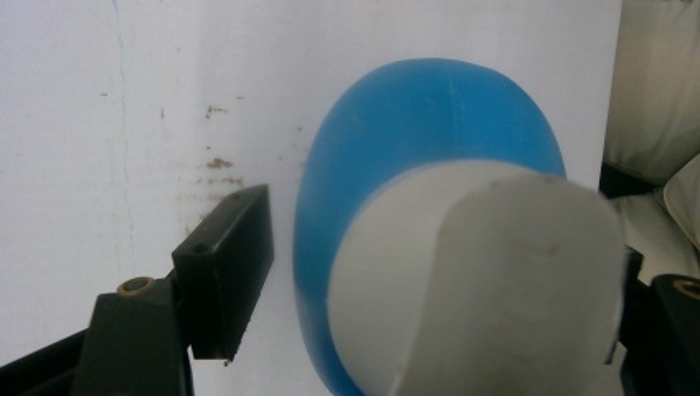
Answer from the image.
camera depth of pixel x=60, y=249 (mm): 242
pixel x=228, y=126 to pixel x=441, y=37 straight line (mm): 141
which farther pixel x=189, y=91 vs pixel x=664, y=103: pixel x=664, y=103
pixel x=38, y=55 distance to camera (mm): 225
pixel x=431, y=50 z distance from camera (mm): 214
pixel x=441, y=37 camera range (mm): 213
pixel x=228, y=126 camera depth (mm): 225
